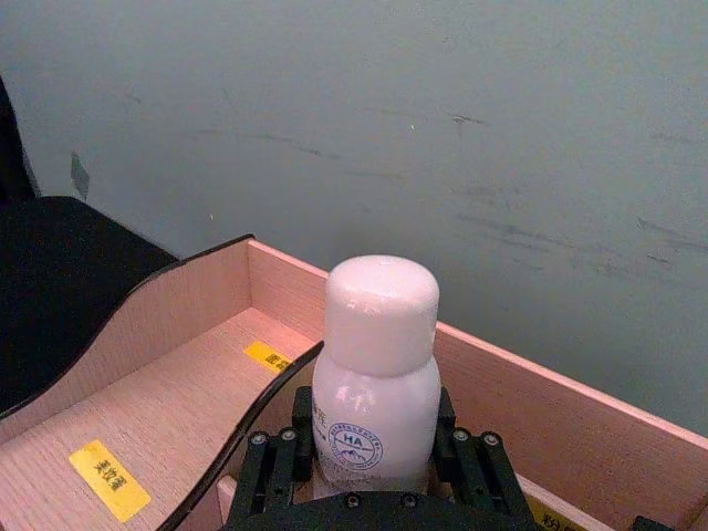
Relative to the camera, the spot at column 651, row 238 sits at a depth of 22.1 cm.
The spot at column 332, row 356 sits 12.7 cm from the camera.
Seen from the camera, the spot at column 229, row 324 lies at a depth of 30.0 cm.
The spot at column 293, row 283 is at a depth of 27.9 cm.
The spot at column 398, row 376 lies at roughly 12.1 cm from the camera.
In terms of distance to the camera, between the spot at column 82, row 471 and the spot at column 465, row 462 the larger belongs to the spot at column 82, row 471.
